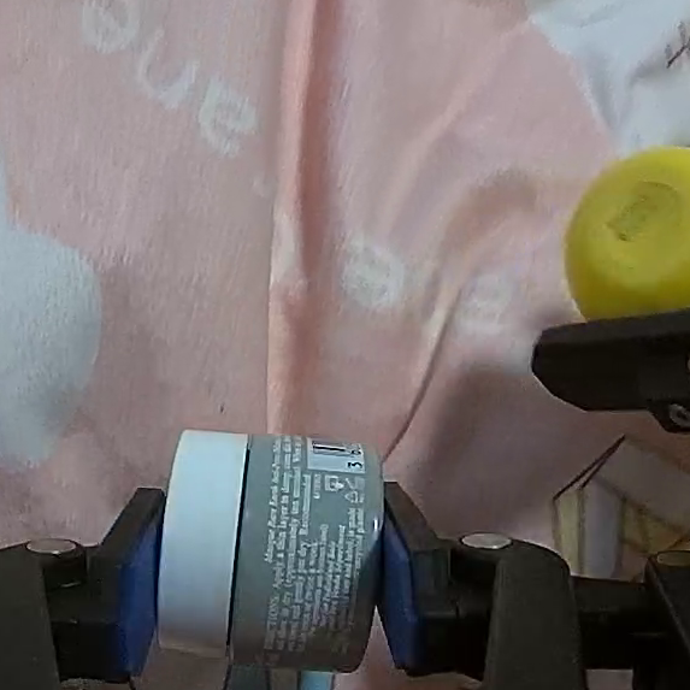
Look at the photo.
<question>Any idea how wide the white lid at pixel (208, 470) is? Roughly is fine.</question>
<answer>1 centimetre.</answer>
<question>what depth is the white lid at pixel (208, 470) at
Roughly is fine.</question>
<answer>13 centimetres.</answer>
